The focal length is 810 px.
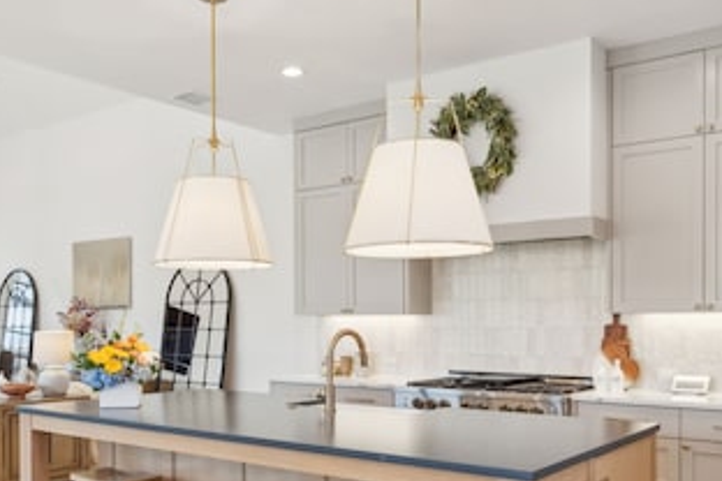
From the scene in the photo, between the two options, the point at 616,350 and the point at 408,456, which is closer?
the point at 408,456

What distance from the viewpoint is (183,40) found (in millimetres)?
4508

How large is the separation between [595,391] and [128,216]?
16.1 ft

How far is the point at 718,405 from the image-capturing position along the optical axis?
399 centimetres

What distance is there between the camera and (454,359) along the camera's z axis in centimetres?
549

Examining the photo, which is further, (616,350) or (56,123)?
(56,123)

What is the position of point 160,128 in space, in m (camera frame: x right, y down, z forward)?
(-1.86, -1.02, 7.55)

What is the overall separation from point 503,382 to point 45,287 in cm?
559

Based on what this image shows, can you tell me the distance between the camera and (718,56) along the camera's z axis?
4.46 meters

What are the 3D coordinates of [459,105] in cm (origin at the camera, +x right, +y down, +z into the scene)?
(58, -79, 495)

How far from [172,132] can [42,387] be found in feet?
9.79

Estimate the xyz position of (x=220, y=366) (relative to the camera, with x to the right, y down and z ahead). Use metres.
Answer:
(-1.21, 1.09, 6.84)

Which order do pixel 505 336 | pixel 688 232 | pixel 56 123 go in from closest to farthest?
1. pixel 688 232
2. pixel 505 336
3. pixel 56 123

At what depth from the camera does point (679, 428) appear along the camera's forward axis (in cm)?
409

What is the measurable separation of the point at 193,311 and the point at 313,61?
10.0ft

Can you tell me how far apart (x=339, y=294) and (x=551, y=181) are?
180 cm

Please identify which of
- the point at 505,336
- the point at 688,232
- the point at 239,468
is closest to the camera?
the point at 239,468

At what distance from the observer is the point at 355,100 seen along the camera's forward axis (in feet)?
18.6

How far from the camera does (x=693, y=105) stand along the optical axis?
14.8 feet

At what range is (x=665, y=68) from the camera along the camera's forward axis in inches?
182

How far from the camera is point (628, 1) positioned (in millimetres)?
4128

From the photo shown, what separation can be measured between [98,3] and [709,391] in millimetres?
3792

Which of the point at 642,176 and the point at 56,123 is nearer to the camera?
the point at 642,176
